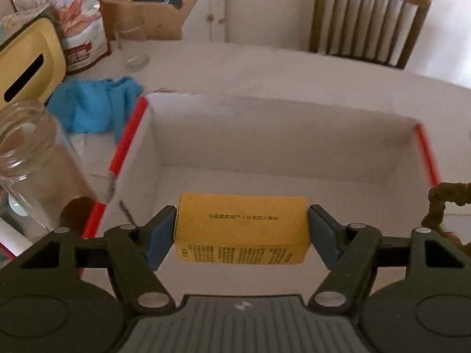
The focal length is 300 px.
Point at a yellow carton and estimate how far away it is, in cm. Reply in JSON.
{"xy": [240, 230], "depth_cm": 13.7}
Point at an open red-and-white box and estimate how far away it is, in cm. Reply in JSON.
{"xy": [427, 149], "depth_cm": 24.1}
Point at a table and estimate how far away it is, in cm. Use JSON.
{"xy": [286, 72], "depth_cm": 47.7}
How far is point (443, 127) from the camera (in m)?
0.41
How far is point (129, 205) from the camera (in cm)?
24.6
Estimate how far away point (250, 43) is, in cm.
119.8
